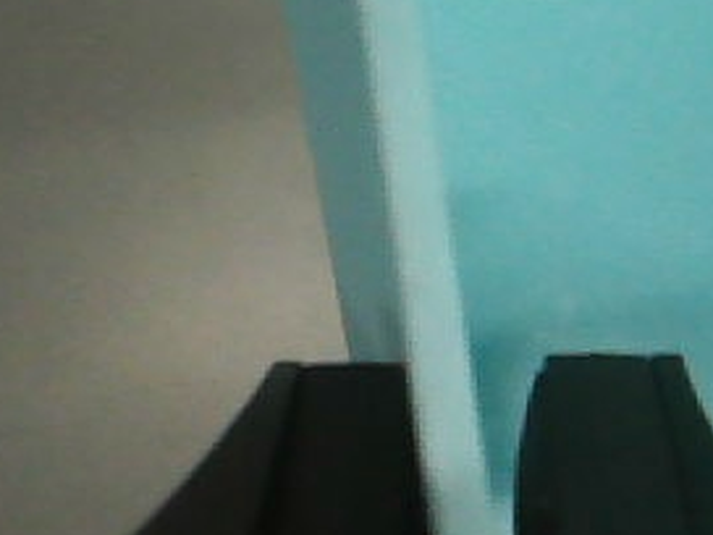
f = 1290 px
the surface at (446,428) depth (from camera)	91 mm
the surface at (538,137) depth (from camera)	180 mm
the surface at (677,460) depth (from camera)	89 mm
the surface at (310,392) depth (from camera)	101 mm
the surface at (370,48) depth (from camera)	97 mm
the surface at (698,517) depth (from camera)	83 mm
